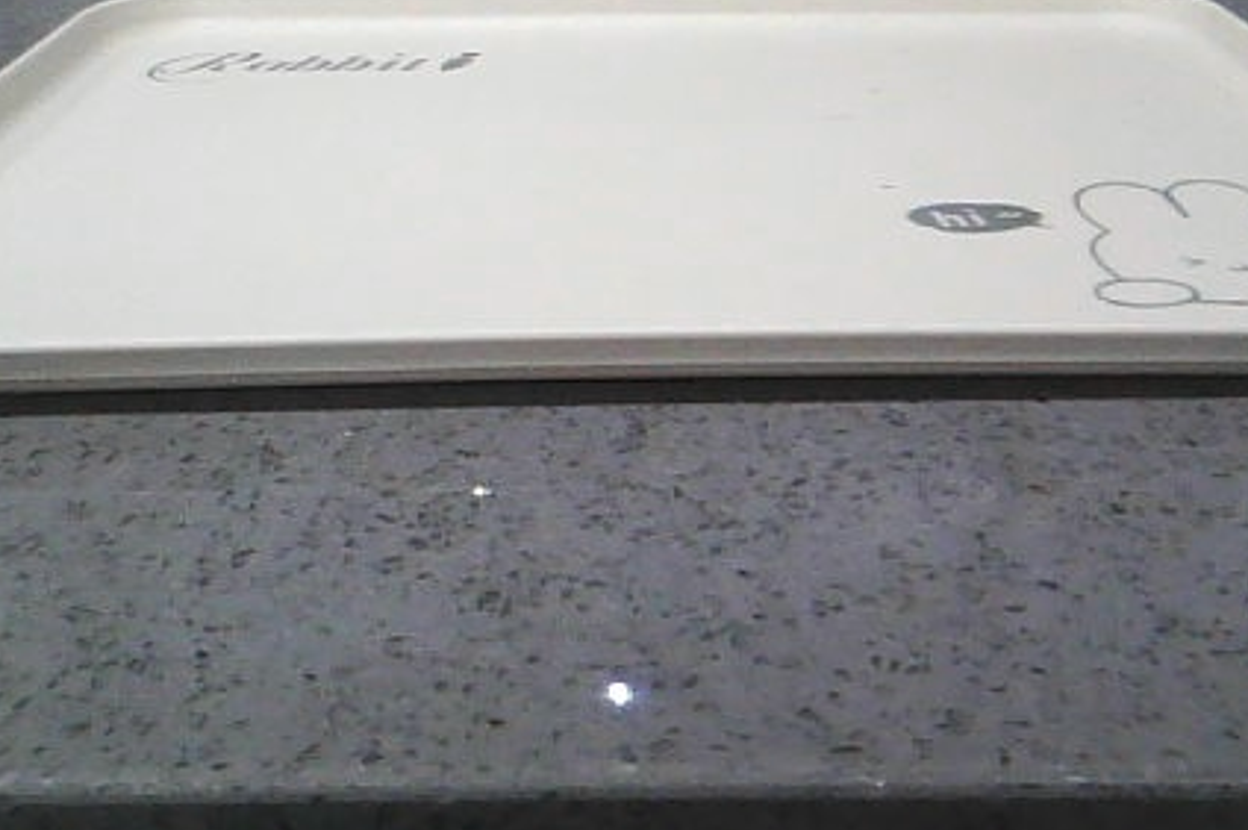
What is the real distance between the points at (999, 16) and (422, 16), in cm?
20.2
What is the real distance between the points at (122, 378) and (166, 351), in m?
0.011
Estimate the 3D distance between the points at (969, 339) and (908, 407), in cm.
1.8
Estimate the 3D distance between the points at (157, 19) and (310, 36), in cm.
5.2
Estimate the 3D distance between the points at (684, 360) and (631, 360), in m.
0.010
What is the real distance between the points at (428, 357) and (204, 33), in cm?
28.0
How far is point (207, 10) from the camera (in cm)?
50.3
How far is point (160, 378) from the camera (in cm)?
26.7
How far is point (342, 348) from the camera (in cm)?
26.5
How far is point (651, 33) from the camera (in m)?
0.505
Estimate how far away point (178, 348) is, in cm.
26.4
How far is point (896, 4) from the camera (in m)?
0.508
